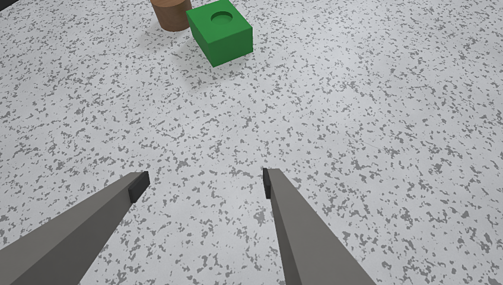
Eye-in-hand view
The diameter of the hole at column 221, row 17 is 0.9 inches.
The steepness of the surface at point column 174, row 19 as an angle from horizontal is 90 degrees.
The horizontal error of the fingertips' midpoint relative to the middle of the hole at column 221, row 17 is 7.2 inches.
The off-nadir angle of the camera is 28 degrees.
